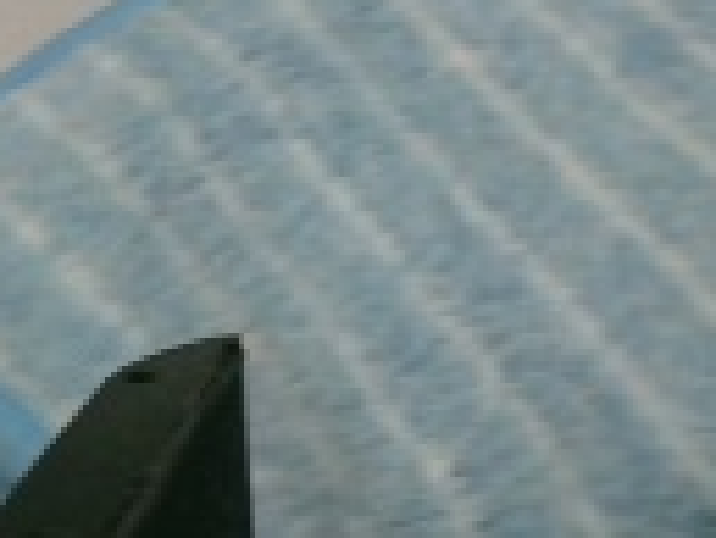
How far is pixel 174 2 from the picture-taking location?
0.204m

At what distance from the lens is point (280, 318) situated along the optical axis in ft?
0.535

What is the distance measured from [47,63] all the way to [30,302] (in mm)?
47

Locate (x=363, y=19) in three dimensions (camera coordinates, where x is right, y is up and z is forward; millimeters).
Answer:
(2, 38, 188)

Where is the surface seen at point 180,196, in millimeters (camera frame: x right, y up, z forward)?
(-25, 10, 178)

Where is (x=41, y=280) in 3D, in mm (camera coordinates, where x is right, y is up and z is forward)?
(-44, -2, 178)

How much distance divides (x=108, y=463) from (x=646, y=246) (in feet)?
0.299

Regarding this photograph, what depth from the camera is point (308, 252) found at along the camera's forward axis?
16.9cm

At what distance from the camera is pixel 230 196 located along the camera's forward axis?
0.176 m

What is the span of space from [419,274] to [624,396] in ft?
0.112

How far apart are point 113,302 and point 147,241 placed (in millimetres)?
10

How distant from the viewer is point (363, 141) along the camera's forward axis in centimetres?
17.7

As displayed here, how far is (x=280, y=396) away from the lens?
0.156m

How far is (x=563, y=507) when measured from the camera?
137mm

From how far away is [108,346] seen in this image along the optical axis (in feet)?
0.552

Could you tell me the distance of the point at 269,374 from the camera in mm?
159
